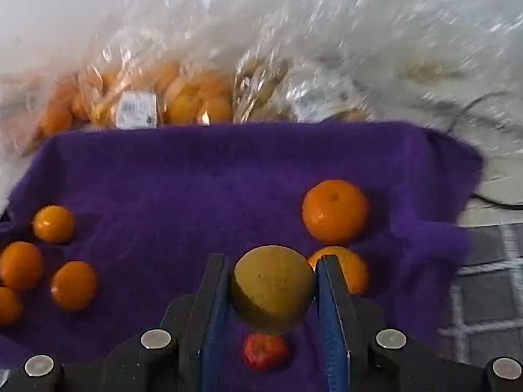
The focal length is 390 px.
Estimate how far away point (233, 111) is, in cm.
34.8
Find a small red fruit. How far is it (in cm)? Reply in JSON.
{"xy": [264, 351], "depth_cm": 18.3}
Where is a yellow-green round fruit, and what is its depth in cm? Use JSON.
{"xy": [272, 288], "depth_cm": 10.5}
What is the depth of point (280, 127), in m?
0.29
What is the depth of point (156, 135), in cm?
31.1
